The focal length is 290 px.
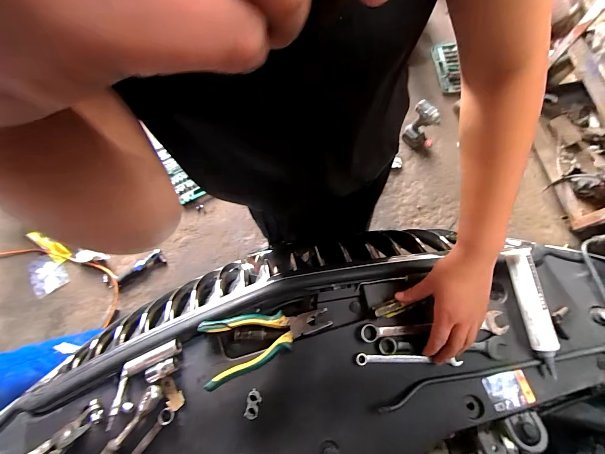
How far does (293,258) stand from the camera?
0.501 metres

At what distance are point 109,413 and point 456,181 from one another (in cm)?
154.2

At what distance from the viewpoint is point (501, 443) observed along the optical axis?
41.2 centimetres

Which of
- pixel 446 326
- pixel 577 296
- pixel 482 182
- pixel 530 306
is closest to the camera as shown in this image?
pixel 482 182

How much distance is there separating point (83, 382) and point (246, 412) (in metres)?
0.254

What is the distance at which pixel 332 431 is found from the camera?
1.341ft

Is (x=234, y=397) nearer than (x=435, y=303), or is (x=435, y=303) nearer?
(x=435, y=303)

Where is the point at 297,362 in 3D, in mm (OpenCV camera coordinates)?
(-7, 209, 444)

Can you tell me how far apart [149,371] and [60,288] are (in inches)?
52.46

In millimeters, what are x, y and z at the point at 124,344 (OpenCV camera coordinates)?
(-285, 189, 459)

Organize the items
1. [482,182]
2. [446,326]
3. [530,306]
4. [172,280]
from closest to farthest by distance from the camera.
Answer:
[482,182] < [446,326] < [530,306] < [172,280]

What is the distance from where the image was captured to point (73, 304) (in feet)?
4.236

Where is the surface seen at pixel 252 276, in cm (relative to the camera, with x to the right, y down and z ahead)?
(-8.9, 8.8, 50.7)

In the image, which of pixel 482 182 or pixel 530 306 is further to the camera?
pixel 530 306

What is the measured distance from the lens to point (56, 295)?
4.286 ft

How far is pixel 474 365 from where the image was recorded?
0.421m

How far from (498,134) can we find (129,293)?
1443mm

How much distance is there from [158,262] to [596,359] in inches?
56.31

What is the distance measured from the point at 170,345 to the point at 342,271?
11.17 inches

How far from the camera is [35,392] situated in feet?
1.468

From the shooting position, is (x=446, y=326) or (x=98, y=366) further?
(x=98, y=366)

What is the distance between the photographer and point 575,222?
50.06 inches

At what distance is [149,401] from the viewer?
1.299 feet
